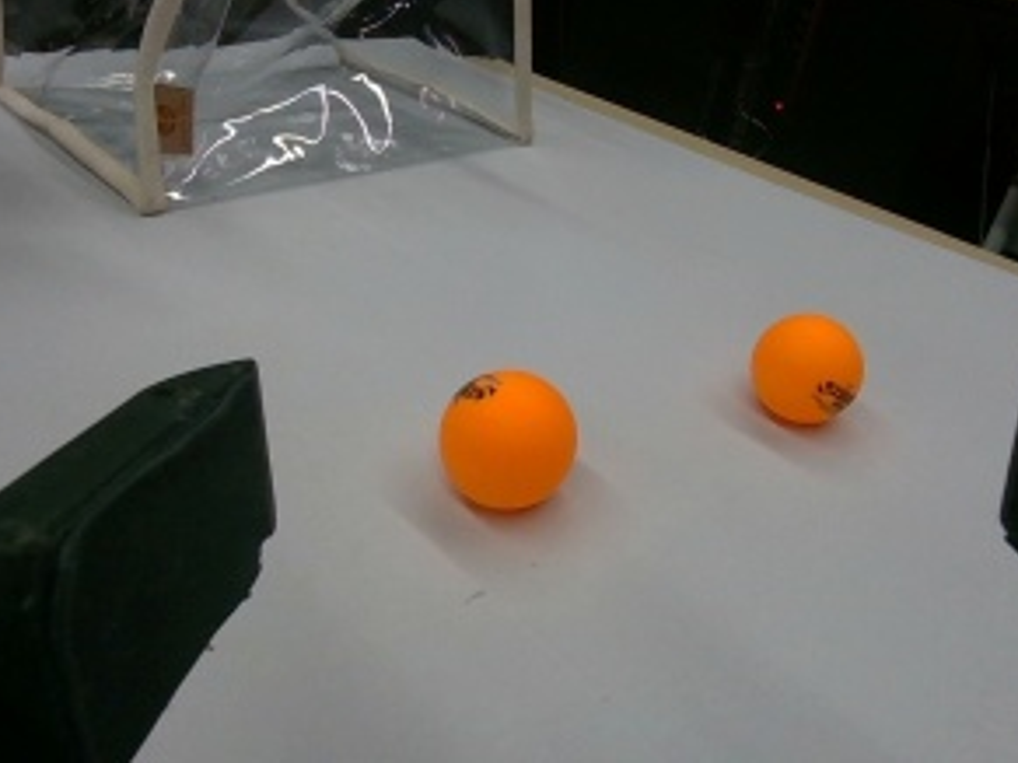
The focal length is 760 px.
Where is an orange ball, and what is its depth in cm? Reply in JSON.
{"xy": [509, 428], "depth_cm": 20.6}
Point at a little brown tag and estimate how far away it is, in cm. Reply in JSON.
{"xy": [173, 96], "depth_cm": 34.7}
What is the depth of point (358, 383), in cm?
26.7
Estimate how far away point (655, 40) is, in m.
1.730
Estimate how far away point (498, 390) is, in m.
0.209
